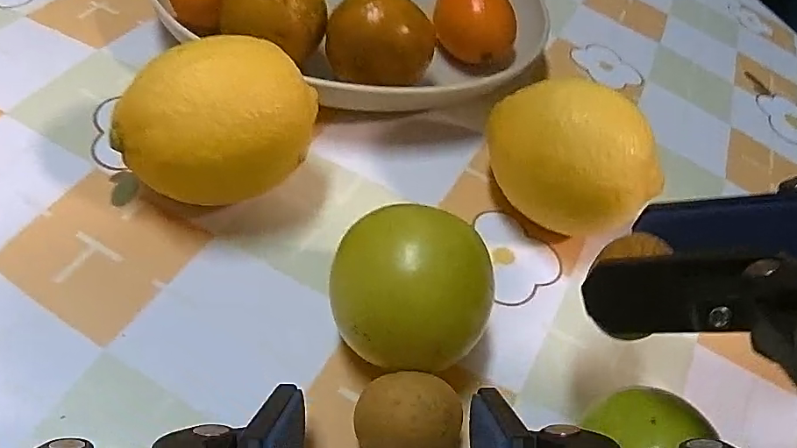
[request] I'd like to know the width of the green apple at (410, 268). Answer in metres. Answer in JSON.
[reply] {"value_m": 0.045}
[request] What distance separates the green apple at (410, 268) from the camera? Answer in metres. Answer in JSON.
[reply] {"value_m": 0.170}
